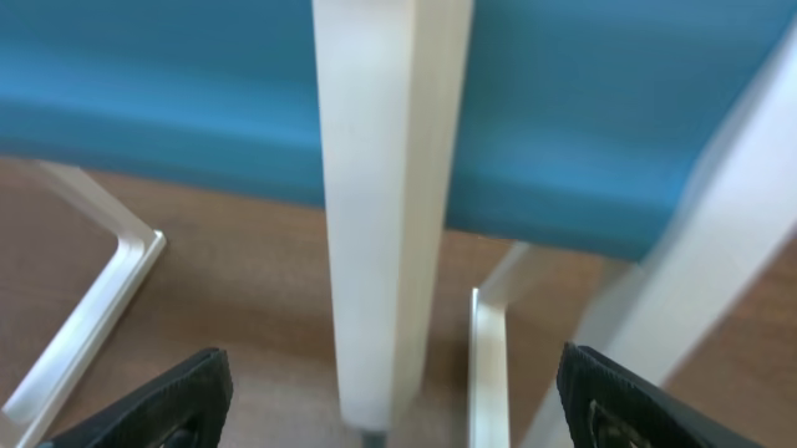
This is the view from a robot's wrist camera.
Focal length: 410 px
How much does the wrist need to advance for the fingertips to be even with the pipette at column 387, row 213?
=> roughly 5 mm
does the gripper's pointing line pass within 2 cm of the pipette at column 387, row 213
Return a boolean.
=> false
